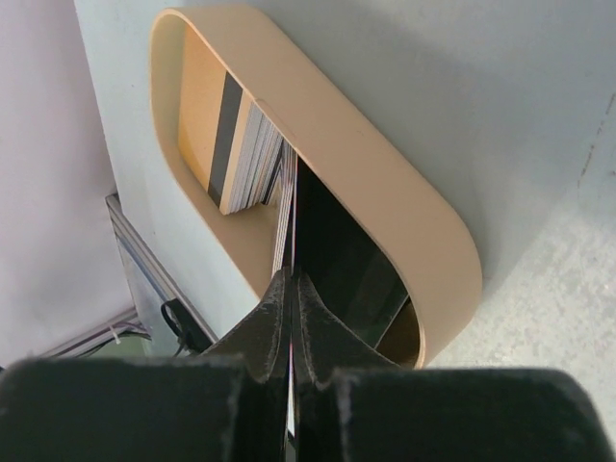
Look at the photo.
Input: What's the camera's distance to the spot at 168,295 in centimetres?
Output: Close to 52.9 centimetres.
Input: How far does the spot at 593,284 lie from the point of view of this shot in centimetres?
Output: Around 12.7 centimetres.
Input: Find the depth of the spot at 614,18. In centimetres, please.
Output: 9.9 centimetres.
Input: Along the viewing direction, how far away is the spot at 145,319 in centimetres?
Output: Estimated at 73.6 centimetres.
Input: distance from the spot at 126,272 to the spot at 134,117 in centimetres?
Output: 41.1 centimetres or so.
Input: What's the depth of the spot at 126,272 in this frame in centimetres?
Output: Depth: 71.8 centimetres.
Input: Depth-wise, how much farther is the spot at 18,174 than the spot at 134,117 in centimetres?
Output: I'd say 12.6 centimetres.
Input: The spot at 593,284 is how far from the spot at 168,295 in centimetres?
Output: 48.7 centimetres
